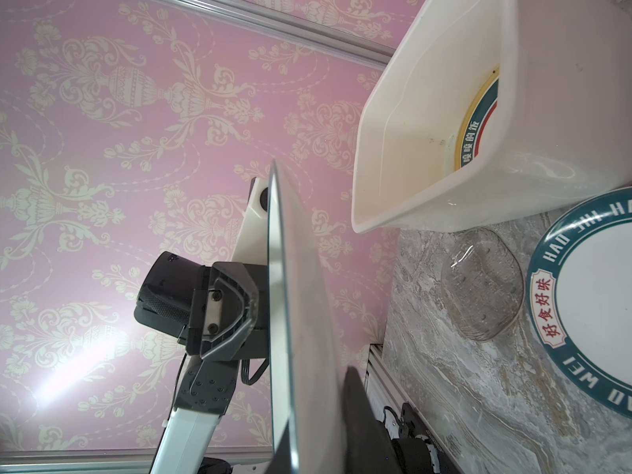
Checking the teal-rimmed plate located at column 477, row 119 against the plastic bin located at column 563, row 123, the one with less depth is the plastic bin.
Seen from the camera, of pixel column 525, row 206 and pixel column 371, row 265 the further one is pixel column 371, row 265.
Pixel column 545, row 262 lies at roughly 29.0 centimeters from the camera.
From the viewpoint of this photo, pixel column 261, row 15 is 61.9 centimeters away.
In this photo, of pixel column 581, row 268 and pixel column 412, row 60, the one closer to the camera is pixel column 581, row 268.
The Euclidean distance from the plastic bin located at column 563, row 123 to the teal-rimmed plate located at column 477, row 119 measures 21.4 centimeters.
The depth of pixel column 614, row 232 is 23.7 centimeters.
